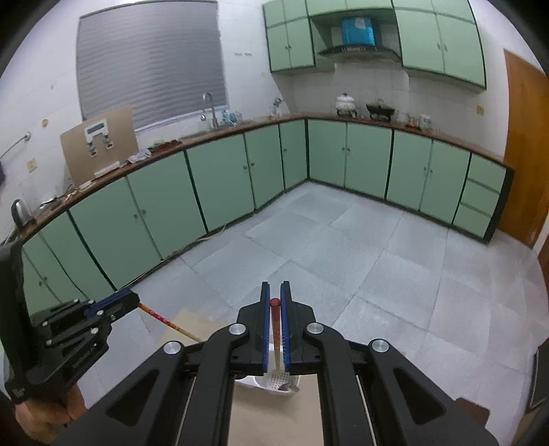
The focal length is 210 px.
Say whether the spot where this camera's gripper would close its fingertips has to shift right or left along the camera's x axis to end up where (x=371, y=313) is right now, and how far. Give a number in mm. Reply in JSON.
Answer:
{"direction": "right", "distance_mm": 521}

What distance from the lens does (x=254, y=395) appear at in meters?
0.34

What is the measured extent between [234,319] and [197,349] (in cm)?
108.9

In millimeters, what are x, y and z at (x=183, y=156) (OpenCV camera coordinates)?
(-614, -520, 1256)

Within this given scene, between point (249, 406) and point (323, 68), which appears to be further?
point (323, 68)

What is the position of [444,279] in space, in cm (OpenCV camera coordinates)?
(115.4, 30.9, 106.9)

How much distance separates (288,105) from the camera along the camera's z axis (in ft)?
7.94

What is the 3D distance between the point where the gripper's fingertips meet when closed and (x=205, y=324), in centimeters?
46.2

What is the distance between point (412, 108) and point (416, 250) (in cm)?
148.5

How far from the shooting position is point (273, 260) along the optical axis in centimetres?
141.6

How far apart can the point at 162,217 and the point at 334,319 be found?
125.3 centimetres

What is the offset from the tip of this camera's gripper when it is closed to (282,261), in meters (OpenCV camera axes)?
(0.046, 0.149, 1.267)

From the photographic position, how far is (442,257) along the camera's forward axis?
1228mm

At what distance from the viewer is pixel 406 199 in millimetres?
1688

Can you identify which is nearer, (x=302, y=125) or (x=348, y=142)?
(x=348, y=142)

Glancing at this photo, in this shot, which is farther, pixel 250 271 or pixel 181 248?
pixel 181 248

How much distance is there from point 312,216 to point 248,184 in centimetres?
61.1

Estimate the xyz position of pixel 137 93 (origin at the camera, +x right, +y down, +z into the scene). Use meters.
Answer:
(-1.138, -1.161, 1.167)

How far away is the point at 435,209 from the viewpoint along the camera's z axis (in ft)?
4.93

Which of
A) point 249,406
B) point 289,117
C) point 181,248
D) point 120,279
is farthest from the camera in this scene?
point 289,117

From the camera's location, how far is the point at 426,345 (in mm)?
762

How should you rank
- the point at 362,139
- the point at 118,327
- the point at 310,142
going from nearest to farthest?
the point at 118,327, the point at 362,139, the point at 310,142

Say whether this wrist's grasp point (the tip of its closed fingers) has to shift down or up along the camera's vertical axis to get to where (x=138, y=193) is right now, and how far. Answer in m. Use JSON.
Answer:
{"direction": "up", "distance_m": 0.294}

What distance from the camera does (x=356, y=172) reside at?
194.6 centimetres

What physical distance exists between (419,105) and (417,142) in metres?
0.62

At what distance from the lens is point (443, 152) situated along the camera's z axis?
1.21 meters

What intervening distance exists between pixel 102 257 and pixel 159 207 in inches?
21.01
